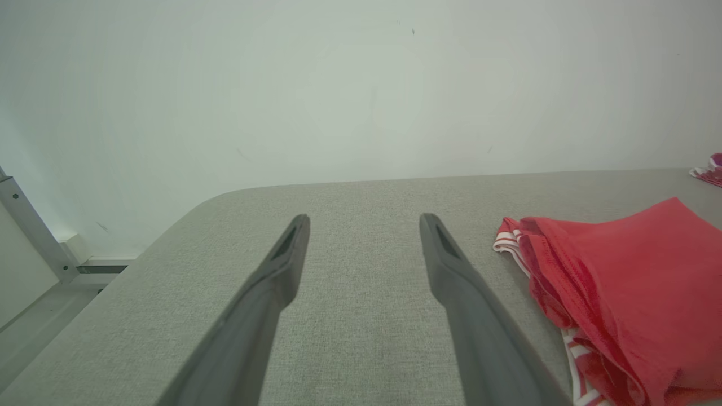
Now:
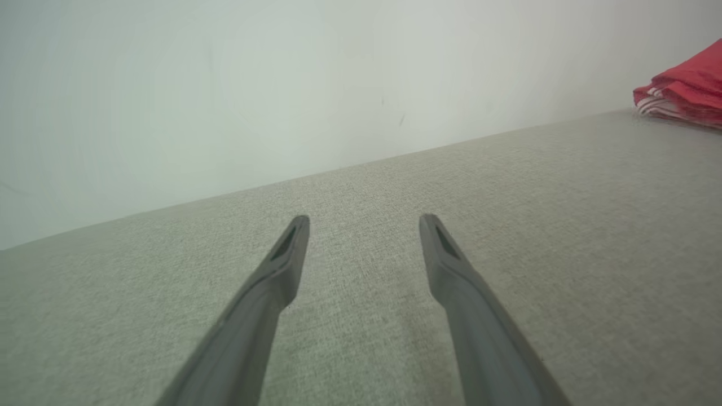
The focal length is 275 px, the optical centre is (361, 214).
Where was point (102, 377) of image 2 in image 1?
[354, 238]
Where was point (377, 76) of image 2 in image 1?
[479, 118]
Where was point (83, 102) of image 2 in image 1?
[294, 113]
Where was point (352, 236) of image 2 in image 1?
[454, 211]
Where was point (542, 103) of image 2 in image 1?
[619, 154]
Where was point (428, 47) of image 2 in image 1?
[523, 101]
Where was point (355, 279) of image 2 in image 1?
[456, 227]
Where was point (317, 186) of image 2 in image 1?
[433, 186]
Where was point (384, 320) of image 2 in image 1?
[468, 240]
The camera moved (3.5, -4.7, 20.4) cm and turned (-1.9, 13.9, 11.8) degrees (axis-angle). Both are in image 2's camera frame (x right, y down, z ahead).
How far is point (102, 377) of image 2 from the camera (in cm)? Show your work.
Match in image 1: (354, 238)
Lens distortion: too large to triangulate
Estimated depth ≈ 11.6 cm
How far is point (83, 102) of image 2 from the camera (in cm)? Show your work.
Match in image 1: (294, 113)
Lens distortion: too large to triangulate
Estimated depth ≈ 34.7 cm
